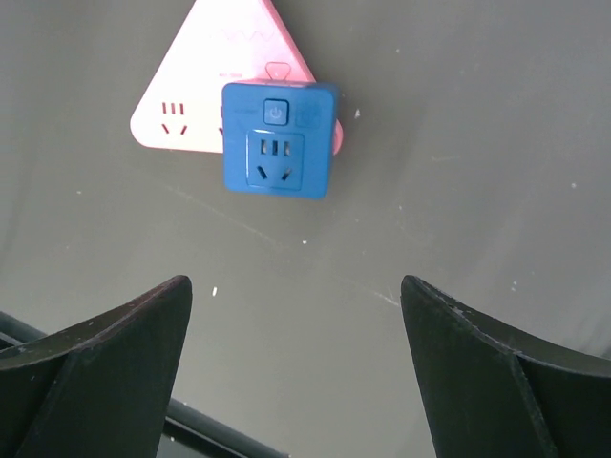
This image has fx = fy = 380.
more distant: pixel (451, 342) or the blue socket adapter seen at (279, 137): the blue socket adapter seen at (279, 137)
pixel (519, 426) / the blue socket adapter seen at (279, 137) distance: 6.5 inches
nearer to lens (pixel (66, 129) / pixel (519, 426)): pixel (519, 426)
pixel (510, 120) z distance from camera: 10.6 inches
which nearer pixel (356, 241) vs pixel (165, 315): pixel (165, 315)
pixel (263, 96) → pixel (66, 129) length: 8.2 inches
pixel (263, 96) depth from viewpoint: 7.6 inches
